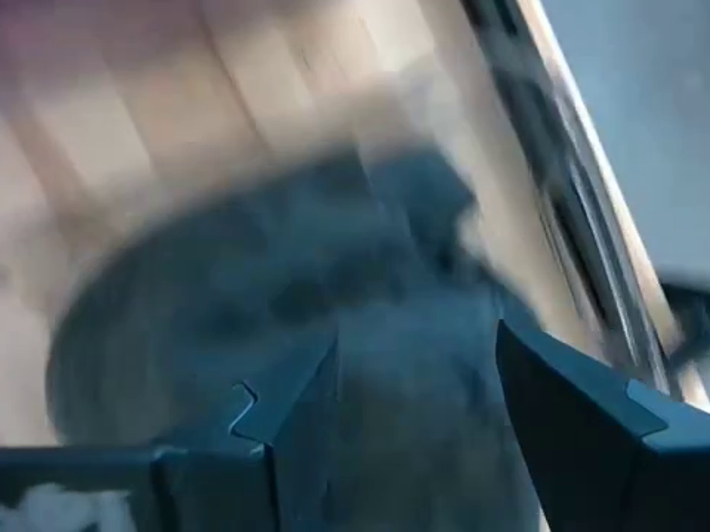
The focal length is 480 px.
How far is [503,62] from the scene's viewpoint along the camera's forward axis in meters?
0.253

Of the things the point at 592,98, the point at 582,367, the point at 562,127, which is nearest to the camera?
the point at 582,367

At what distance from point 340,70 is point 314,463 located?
22.2cm

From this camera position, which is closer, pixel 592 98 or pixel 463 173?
pixel 463 173

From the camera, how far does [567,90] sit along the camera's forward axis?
24.8cm

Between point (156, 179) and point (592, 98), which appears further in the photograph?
point (592, 98)

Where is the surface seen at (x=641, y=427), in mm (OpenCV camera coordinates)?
(37, 21, 59)

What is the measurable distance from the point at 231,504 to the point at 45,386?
0.254 metres

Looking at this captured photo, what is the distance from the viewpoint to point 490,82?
0.847 ft

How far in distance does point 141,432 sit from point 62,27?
0.660 ft

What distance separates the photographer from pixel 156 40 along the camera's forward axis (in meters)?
0.248

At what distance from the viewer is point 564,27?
1.085 meters

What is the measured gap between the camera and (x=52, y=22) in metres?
0.246

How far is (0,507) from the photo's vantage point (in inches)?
1.48

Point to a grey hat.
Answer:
(240,296)

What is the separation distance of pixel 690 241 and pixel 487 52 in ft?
3.731

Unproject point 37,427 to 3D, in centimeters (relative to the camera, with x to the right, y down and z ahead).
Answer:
(-16.1, 8.3, 25.4)

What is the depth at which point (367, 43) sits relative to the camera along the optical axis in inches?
10.00
